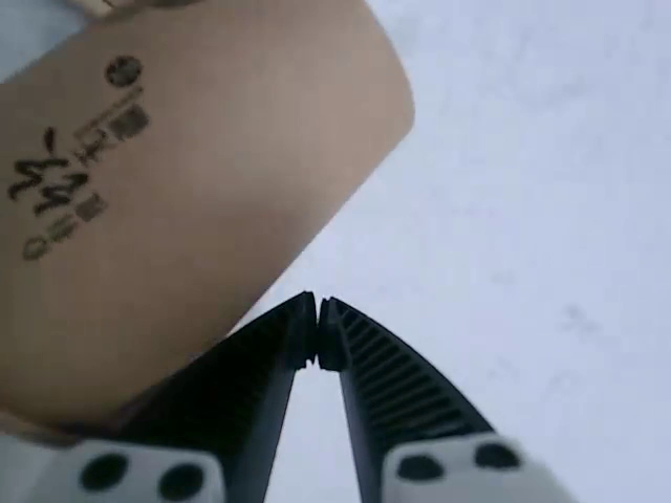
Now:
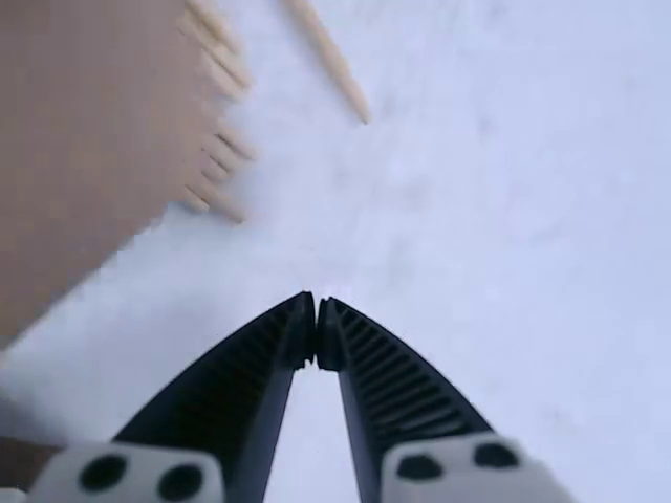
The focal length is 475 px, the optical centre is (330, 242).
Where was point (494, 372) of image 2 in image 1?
[502, 267]
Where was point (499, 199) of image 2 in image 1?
[507, 57]
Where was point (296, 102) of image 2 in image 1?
out of view
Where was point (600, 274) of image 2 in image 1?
[627, 149]
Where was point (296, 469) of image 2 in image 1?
hidden
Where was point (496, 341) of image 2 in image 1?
[504, 231]
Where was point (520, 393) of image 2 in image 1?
[532, 290]
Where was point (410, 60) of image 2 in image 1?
out of view
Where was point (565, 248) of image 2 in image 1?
[587, 118]
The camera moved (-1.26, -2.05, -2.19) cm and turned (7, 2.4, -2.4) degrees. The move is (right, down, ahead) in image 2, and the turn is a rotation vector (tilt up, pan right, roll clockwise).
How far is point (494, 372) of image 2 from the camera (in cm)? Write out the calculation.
Same point in image 1: (502, 267)
Lens distortion: small
Corrected for the turn = (502, 267) rotated by (-7, -2.4, 2.4) degrees = (480, 332)
Parallax in y = 332 − 372 = -40 px
Pixels from centre = 332 − 242 = 90 px
Depth = (focal length × move down − pixels from centre × move ahead) ÷ parallax = (475 × (-2.05) − 90 × (-2.19)) ÷ (-40) = (-973.75 − (-197.1)) ÷ (-40) = -776.65 ÷ (-40) = 19.4 cm
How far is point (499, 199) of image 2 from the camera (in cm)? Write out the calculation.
Same point in image 1: (507, 57)
Lens distortion: small
Corrected for the turn = (507, 57) rotated by (-7, -2.4, 2.4) degrees = (485, 130)
Parallax in y = 130 − 199 = -69 px
Pixels from centre = 130 − 242 = -112 px
Depth = (focal length × move down − pixels from centre × move ahead) ÷ parallax = (475 × (-2.05) − (-112) × (-2.19)) ÷ (-69) = (-973.75 − 245.28) ÷ (-69) = -1219.03 ÷ (-69) = 17.7 cm
